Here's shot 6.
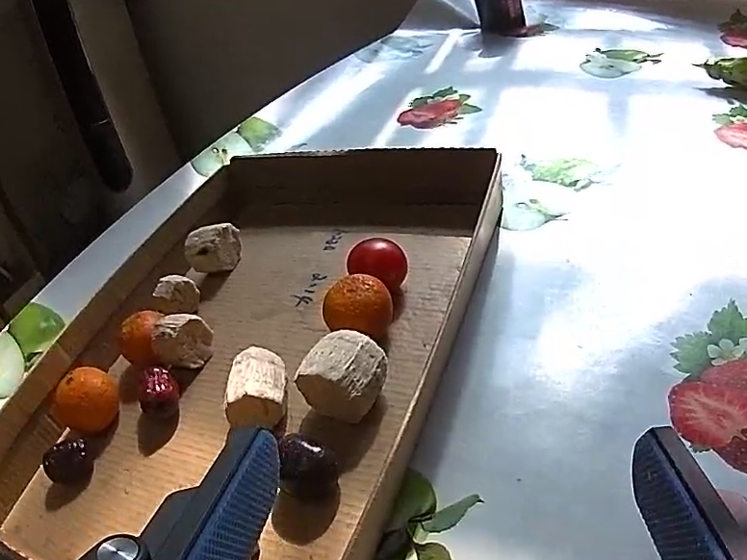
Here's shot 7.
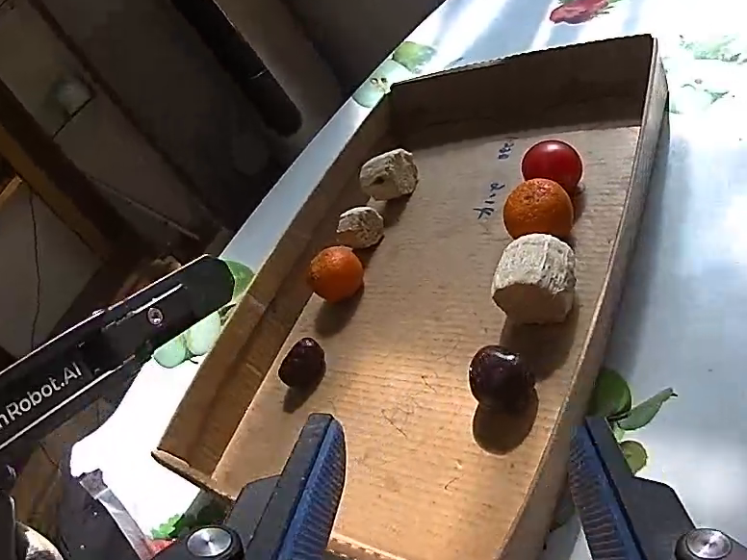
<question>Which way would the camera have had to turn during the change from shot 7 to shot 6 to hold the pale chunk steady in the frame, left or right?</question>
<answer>Left.</answer>
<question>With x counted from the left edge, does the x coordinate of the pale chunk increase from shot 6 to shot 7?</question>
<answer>Yes.</answer>
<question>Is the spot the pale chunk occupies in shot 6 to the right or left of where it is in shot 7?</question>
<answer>Left.</answer>
